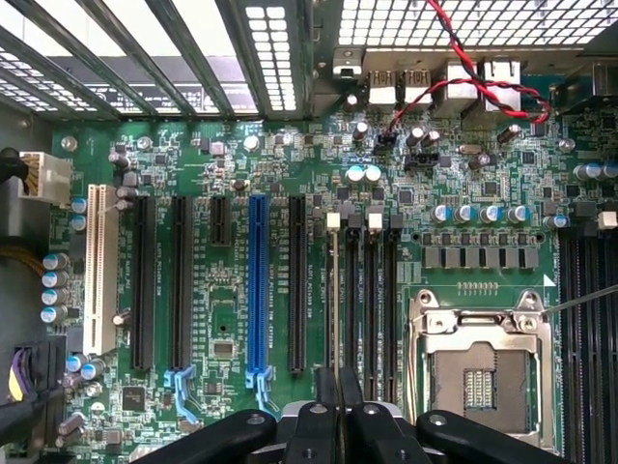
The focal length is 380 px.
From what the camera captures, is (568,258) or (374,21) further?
(568,258)

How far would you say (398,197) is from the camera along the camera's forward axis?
206mm

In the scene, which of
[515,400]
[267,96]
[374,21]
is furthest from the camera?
[515,400]

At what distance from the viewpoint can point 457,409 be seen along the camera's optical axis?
197 mm

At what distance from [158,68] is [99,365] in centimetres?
15.2

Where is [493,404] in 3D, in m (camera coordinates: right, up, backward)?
(0.097, -0.088, -0.198)

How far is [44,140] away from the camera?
0.21 m

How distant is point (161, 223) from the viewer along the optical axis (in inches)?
8.09

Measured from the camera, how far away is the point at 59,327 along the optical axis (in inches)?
7.95

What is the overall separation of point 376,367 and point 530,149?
0.14 meters

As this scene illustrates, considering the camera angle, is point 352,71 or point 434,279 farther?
point 434,279

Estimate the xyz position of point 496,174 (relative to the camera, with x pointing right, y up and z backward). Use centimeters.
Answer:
(10.3, 3.4, -20.6)

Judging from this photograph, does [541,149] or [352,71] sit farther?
[541,149]

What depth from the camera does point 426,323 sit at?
200mm

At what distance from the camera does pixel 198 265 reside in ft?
0.67

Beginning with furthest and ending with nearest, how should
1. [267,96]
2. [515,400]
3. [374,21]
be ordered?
[515,400] > [267,96] > [374,21]

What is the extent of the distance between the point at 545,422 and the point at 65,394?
0.834ft

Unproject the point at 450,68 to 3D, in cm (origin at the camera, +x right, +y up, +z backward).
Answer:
(6.8, 8.0, -18.0)

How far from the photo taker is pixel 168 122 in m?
0.21

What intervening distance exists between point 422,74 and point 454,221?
0.255 feet

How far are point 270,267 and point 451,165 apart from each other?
0.11m

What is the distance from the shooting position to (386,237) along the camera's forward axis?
20.1 centimetres

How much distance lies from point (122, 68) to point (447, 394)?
247 mm
